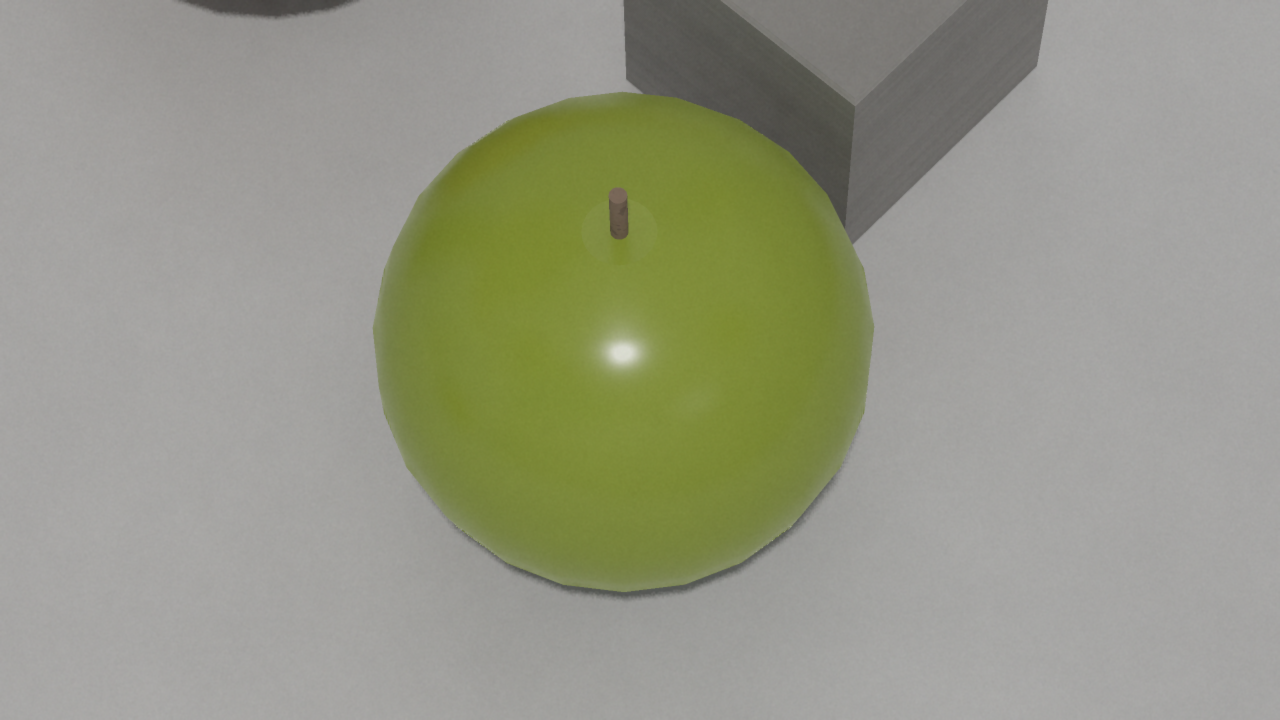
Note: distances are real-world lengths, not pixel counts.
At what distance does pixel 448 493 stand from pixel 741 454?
43mm

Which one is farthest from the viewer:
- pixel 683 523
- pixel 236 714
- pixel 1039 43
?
pixel 1039 43

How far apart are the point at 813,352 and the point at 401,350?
58mm

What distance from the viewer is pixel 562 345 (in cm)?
46.4

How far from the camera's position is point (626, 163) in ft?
1.556

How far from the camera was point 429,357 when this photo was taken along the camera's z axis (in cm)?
47.4

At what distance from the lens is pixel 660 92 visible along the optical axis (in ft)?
1.801

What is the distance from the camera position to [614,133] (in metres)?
0.479

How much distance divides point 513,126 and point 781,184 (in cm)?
3.9

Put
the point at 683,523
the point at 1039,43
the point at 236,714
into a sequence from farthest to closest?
the point at 1039,43
the point at 236,714
the point at 683,523

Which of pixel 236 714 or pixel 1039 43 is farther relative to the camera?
pixel 1039 43

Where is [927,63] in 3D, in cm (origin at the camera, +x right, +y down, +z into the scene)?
(4.3, -4.4, 51.2)

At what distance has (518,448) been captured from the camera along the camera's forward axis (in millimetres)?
468

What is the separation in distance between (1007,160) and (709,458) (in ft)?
0.343

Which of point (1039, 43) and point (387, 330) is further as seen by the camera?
point (1039, 43)

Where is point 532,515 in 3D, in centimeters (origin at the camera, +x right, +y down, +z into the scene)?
(-1.5, 2.2, 47.5)

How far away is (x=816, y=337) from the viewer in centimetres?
47.4

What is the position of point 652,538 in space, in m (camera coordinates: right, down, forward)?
(0.002, 0.025, 0.475)

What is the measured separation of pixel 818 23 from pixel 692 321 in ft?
0.207

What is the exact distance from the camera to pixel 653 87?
550mm

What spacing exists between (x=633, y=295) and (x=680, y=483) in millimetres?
27

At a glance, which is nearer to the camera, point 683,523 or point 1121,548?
point 683,523

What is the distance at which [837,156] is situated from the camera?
51.7 centimetres
